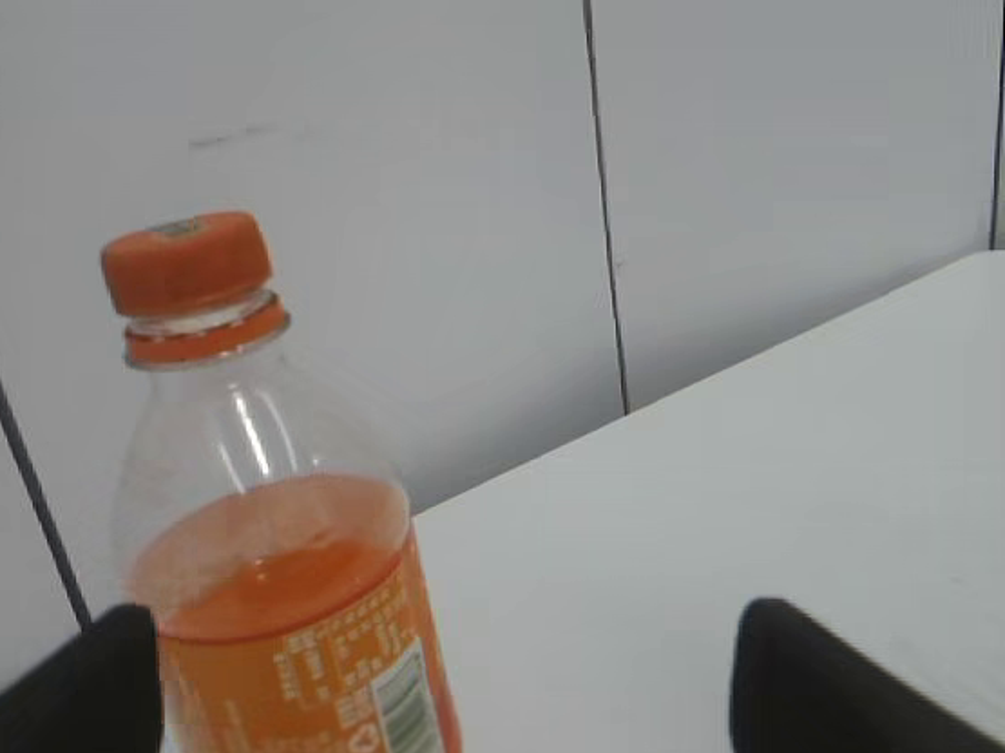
(1) The length of the cap is what? I need it in cm. Just the number.
Solution: 2.9
(2) How much distance separates the camera from the cap? I need it in cm. Just the number.
Solution: 15.6
(3) For this image, determine the depth of the bottle. I need it in cm. Just the number.
Solution: 16.5
